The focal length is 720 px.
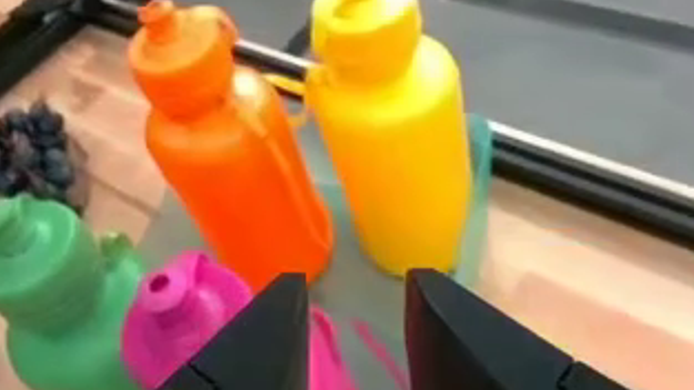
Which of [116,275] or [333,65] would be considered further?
[333,65]

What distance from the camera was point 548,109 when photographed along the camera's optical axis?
1.647 meters

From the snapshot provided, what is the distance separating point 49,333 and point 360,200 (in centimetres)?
17.7

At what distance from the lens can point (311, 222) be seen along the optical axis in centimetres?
41.5

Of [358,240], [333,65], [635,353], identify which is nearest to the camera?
[333,65]

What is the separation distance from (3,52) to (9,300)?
1.664 ft

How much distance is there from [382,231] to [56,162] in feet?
0.920

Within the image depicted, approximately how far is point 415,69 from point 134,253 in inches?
5.94

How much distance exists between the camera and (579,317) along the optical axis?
0.398 metres

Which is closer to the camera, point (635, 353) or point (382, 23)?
point (382, 23)

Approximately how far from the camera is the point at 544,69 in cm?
172.7

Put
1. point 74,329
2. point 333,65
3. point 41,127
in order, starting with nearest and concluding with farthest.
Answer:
point 74,329, point 333,65, point 41,127

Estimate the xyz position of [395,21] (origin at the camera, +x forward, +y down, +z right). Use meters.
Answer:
(0.307, -0.074, 0.020)

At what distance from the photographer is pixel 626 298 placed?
0.399m

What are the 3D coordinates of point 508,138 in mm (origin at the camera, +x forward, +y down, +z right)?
(468, -36, 103)

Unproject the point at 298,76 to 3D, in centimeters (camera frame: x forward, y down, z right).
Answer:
(56.9, -9.4, -3.9)

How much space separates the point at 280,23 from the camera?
2049mm

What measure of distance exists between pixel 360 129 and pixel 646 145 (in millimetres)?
1339

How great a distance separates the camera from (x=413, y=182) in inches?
14.36

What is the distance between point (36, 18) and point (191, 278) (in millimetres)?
573

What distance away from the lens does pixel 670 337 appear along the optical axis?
0.380 meters

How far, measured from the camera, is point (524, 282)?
0.419 m

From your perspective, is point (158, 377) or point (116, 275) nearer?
point (158, 377)
